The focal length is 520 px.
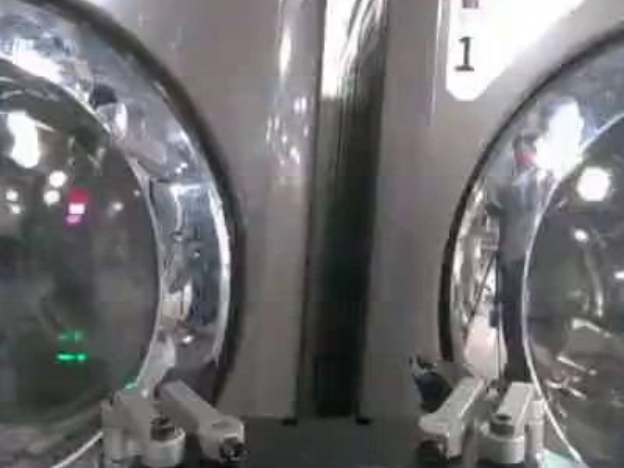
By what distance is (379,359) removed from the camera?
0.537 metres

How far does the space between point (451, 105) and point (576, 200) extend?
231 mm

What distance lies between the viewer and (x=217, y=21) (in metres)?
0.497

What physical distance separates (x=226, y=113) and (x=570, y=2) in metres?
0.353

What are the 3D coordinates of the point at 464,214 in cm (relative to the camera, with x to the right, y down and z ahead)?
(15.5, -2.0, 53.6)

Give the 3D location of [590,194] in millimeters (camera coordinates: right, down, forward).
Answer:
(333, -47, 629)

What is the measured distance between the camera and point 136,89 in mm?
492

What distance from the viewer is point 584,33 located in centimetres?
52.4

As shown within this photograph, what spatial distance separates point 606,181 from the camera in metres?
0.630

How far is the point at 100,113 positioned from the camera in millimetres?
489

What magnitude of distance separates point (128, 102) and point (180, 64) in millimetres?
61

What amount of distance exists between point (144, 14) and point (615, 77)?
48.0 cm

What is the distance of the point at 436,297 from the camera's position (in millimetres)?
526

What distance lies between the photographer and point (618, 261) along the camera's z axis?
25.43 inches

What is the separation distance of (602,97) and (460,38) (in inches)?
6.97

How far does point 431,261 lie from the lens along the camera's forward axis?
523 millimetres

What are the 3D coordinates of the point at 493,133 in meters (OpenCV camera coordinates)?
(0.180, -0.100, 0.523)
